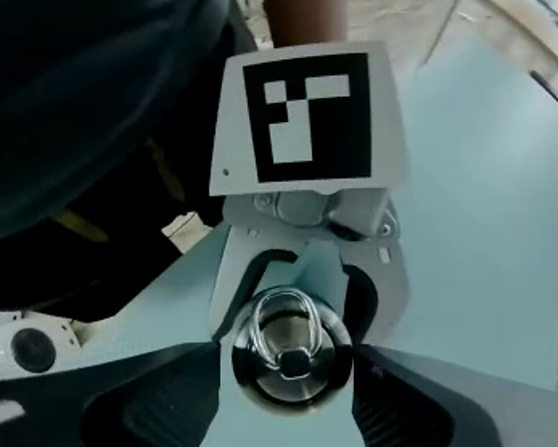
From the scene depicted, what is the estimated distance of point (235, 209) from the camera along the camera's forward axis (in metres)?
0.143

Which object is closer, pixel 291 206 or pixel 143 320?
pixel 291 206

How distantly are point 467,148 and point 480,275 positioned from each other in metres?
0.195

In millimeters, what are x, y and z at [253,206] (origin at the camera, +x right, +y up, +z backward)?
(-15, 10, -138)

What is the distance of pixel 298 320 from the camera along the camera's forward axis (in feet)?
0.327

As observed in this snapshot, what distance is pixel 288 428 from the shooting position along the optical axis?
0.192 m

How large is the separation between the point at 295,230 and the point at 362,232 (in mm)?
45

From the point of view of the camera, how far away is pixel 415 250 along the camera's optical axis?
251 mm

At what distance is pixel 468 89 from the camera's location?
0.354m

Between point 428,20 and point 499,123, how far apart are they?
2739 mm

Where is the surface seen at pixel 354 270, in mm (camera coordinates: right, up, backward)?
(45, -28, -138)

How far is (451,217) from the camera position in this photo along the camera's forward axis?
265mm

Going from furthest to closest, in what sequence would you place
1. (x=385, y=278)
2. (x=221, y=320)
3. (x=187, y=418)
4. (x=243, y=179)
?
(x=221, y=320)
(x=385, y=278)
(x=243, y=179)
(x=187, y=418)

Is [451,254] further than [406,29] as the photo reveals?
No

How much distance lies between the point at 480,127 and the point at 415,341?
14.33 inches

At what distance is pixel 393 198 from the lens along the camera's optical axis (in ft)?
0.893

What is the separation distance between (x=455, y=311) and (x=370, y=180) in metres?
0.245

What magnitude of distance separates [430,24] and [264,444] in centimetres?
317.4

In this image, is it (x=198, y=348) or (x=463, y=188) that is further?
(x=463, y=188)

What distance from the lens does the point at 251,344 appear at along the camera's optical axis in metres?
0.107

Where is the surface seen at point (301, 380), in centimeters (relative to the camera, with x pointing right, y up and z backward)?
(1.0, -7.1, -9.7)

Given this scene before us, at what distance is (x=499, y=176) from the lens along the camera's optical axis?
289 millimetres

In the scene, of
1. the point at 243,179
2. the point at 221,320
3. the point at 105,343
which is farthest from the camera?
the point at 105,343
